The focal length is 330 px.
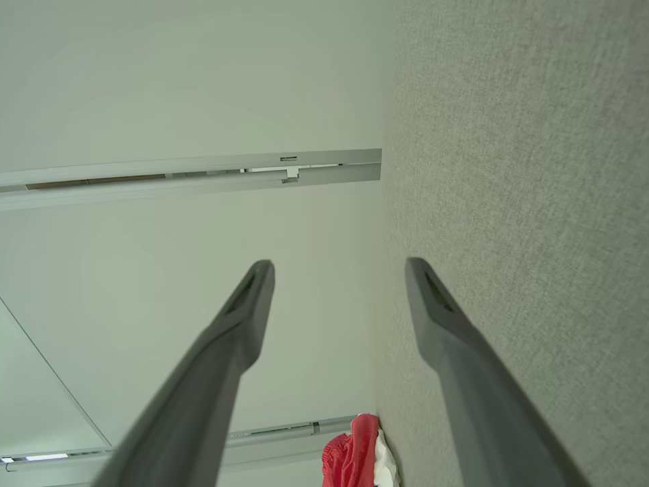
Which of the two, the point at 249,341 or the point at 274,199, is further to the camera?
the point at 274,199

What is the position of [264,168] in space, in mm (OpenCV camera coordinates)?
(-129, -164, 730)

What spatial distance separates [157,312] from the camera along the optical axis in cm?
91.9

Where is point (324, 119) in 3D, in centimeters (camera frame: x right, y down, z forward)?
(0.2, -25.4, 68.4)

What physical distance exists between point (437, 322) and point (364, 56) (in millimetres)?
663

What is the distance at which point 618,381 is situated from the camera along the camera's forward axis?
4.81 inches

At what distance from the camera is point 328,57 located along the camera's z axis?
624 millimetres

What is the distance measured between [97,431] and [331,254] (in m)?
1.092

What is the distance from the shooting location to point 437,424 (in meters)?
0.287

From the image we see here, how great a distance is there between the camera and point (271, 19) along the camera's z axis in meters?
0.583

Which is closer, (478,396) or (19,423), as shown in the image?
(478,396)

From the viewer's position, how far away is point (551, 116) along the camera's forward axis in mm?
138

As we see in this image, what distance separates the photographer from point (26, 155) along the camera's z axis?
668mm

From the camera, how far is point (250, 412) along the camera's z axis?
1.206m

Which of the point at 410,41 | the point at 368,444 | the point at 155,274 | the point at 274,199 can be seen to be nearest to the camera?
the point at 410,41

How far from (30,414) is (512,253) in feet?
5.039

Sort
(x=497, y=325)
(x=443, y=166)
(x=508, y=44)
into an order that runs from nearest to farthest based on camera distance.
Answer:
(x=508, y=44)
(x=497, y=325)
(x=443, y=166)

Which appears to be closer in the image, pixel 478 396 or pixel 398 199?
pixel 478 396

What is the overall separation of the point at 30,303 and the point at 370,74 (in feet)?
3.314

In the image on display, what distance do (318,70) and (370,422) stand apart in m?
0.630

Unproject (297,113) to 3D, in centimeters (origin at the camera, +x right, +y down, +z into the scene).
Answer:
(-5.3, -26.0, 67.3)

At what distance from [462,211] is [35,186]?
873 mm

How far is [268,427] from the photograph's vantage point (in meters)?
1.269
